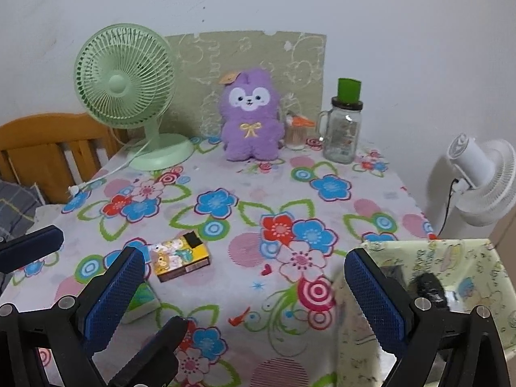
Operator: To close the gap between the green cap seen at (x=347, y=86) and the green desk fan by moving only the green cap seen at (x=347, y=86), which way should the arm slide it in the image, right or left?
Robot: left
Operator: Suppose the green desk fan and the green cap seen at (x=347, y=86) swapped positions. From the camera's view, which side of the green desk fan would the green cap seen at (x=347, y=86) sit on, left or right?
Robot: left
